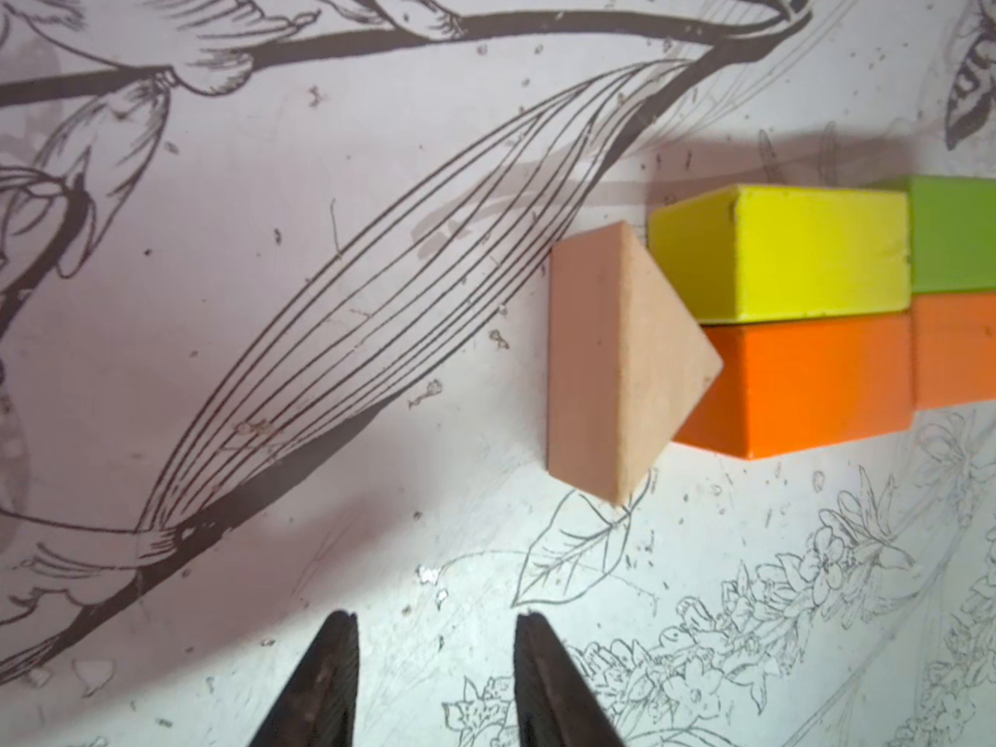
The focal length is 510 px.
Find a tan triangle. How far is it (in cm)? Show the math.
Position in the image: (637, 366)
Opposite edges: (632, 489), (637, 240)
Span in the image = sqrt((637 - 632)^2 + (489 - 240)^2) = 249 px
Actual span: about 5.0 cm
Distance from the camera = focal length * actual span / span in the image = 510 * 5.0 / 249 = 10.2 cm
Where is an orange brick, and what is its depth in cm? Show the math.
Position in the image: (976, 331)
Opposite edges: (977, 293), (982, 400)
Span in the image = sqrt((982 - 977)^2 + (400 - 293)^2) = 107 px
Actual span: about 2.9 cm
Distance from the camera = focal length * actual span / span in the image = 510 * 2.9 / 107 = 13.8 cm
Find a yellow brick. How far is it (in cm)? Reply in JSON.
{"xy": [761, 253], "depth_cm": 11.8}
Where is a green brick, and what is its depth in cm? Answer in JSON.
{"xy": [976, 222], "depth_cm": 14.2}
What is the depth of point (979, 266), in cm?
14.4
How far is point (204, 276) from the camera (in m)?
0.109
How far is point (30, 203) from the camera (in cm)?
9.9
